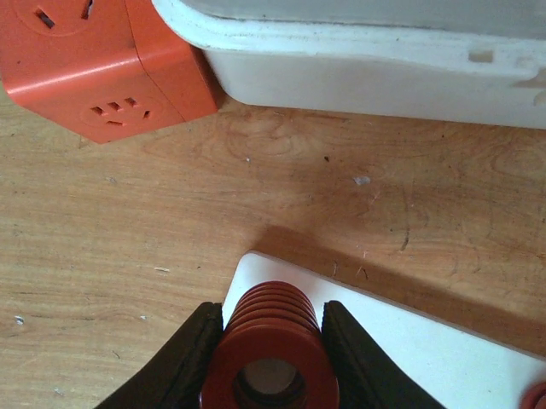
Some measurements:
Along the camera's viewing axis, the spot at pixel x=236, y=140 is 158 millimeters out.
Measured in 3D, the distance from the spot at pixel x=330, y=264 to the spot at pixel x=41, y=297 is 136 millimeters.
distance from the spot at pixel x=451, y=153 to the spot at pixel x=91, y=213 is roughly 173 millimeters
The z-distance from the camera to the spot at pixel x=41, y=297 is 153 millimeters.
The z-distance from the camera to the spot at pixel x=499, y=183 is 155 millimeters.
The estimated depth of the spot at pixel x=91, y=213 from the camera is 156 millimeters.
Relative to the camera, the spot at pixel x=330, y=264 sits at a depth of 153 millimeters.
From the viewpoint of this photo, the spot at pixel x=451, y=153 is 157 millimeters away.
